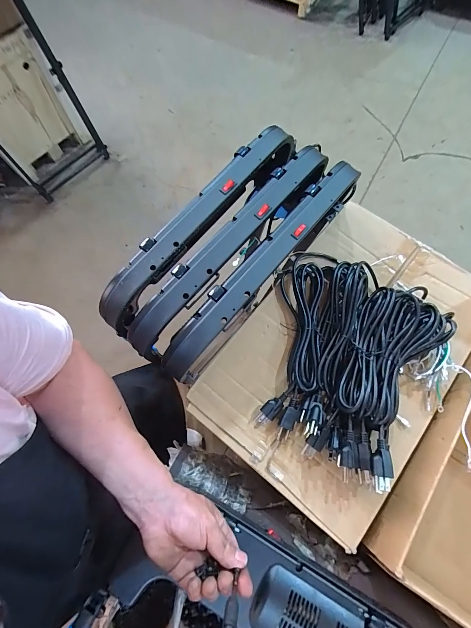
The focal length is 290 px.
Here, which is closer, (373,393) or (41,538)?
(41,538)

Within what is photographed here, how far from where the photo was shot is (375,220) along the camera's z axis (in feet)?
1.96

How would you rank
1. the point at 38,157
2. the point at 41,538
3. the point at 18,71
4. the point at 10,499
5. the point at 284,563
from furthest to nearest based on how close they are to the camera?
the point at 38,157
the point at 18,71
the point at 284,563
the point at 41,538
the point at 10,499

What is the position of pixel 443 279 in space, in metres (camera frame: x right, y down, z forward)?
(0.404, -0.068, 0.564)

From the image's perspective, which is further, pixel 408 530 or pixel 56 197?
pixel 56 197

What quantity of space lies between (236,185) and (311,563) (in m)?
0.60

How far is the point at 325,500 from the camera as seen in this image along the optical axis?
0.45 m

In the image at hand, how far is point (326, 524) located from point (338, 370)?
0.23m

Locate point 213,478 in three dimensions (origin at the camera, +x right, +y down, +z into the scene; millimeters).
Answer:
(-39, 290, 511)

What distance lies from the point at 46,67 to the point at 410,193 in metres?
2.18

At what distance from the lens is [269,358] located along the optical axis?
1.727 feet

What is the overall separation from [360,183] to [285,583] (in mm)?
1758

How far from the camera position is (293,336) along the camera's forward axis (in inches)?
21.17

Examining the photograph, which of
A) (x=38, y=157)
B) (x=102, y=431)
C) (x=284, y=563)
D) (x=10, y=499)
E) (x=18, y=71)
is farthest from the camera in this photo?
(x=38, y=157)

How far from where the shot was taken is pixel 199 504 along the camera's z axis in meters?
0.38

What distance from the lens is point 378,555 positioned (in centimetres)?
42.2

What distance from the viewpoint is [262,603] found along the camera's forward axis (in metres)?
0.42

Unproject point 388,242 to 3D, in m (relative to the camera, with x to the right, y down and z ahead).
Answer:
(0.312, -0.145, 0.589)

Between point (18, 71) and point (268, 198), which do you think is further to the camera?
point (18, 71)

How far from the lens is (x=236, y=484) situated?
1.731 feet

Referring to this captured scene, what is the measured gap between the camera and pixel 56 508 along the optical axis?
1.114ft

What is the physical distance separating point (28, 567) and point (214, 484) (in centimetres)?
28.6

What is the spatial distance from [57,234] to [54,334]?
172.1cm
